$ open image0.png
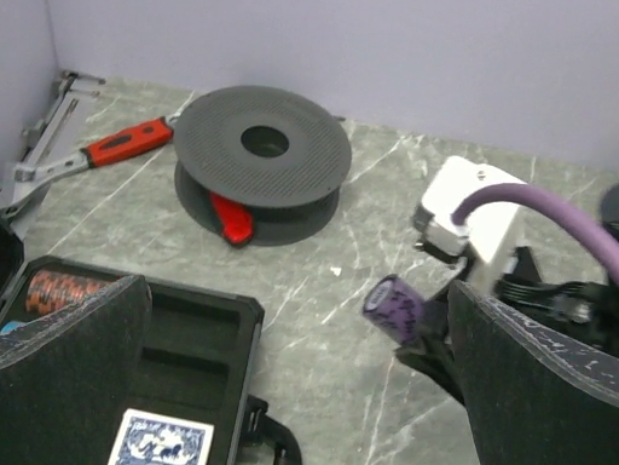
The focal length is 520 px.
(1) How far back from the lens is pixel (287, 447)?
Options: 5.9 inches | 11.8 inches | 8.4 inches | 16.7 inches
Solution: 16.7 inches
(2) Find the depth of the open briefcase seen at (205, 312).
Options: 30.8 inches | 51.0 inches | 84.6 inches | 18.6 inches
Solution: 18.6 inches
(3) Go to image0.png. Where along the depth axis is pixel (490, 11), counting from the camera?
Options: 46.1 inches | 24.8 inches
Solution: 24.8 inches
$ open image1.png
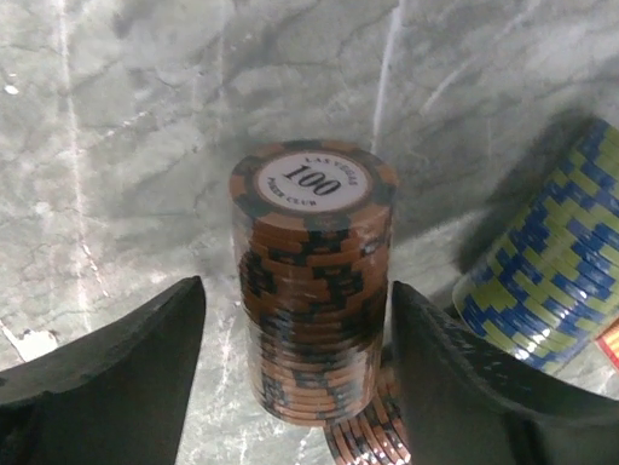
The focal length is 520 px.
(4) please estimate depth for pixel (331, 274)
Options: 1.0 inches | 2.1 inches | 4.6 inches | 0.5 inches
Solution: 4.6 inches
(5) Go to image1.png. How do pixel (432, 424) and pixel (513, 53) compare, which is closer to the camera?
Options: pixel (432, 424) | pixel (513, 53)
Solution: pixel (432, 424)
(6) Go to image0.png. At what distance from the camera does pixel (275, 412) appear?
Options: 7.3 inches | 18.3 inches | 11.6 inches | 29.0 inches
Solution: 18.3 inches
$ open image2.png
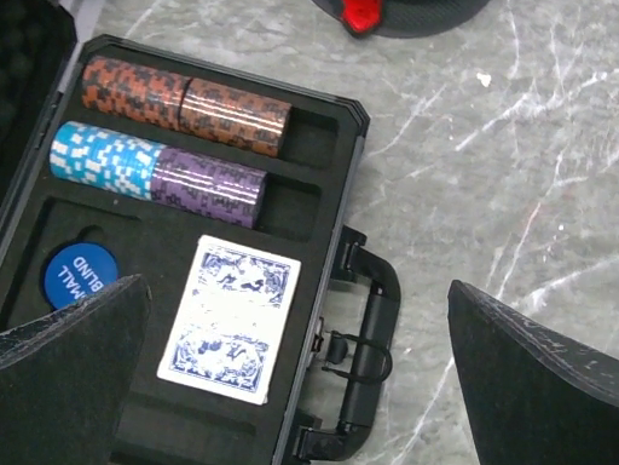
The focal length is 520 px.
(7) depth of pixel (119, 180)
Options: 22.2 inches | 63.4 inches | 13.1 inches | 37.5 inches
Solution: 13.1 inches
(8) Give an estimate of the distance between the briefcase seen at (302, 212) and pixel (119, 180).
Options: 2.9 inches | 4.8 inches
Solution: 4.8 inches
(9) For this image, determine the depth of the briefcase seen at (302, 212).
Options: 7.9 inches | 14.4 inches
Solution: 14.4 inches
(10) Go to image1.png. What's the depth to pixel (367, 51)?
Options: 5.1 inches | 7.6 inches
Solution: 5.1 inches
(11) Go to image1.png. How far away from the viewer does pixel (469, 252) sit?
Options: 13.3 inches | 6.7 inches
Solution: 6.7 inches
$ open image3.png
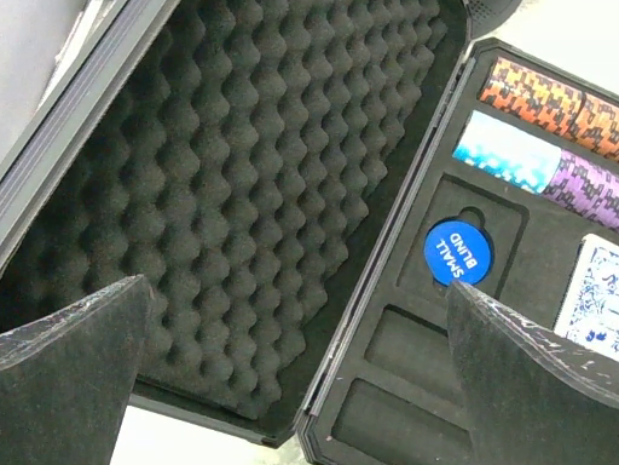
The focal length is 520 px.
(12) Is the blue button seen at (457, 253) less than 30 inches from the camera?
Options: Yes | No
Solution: Yes
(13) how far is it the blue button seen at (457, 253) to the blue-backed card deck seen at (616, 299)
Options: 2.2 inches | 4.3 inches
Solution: 4.3 inches
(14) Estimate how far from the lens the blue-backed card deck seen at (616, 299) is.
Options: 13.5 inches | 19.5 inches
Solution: 13.5 inches
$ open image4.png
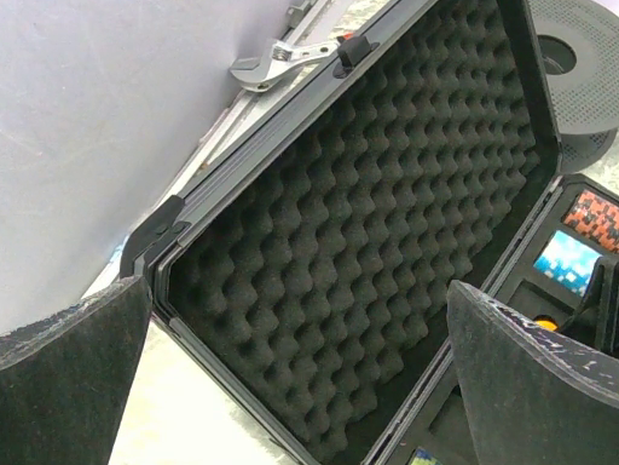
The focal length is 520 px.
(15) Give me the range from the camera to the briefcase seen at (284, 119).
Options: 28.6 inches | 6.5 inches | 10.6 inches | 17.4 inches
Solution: 10.6 inches
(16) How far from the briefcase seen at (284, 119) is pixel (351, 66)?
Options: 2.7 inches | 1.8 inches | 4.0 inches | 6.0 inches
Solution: 1.8 inches
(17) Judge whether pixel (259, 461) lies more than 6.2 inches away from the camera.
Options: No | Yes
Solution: Yes
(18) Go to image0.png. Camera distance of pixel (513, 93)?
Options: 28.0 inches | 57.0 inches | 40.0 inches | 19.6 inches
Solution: 28.0 inches
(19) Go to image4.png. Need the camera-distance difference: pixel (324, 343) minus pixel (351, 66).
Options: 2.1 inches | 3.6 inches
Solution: 2.1 inches
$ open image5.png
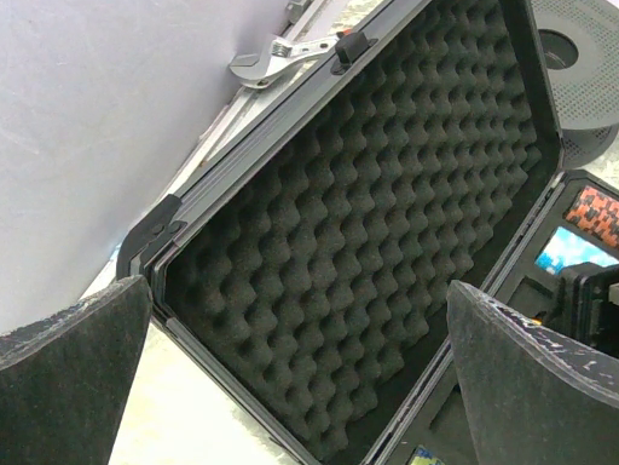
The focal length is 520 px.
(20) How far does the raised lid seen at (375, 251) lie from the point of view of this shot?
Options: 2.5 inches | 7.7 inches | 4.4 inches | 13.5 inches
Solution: 13.5 inches
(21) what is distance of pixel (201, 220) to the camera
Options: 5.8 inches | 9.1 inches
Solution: 9.1 inches
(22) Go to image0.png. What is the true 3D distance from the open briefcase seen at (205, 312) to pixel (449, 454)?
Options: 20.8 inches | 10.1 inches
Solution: 10.1 inches
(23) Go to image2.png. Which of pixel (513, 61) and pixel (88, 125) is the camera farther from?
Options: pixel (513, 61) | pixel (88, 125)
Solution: pixel (513, 61)
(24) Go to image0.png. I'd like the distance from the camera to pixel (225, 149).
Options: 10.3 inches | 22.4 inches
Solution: 22.4 inches
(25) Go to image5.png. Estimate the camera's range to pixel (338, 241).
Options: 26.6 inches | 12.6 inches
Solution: 12.6 inches
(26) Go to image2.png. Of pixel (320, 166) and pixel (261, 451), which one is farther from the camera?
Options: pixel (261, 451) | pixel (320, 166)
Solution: pixel (320, 166)
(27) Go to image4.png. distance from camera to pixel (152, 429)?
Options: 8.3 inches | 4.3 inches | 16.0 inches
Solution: 16.0 inches
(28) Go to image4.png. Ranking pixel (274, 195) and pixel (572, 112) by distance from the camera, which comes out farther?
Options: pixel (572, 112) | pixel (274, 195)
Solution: pixel (572, 112)
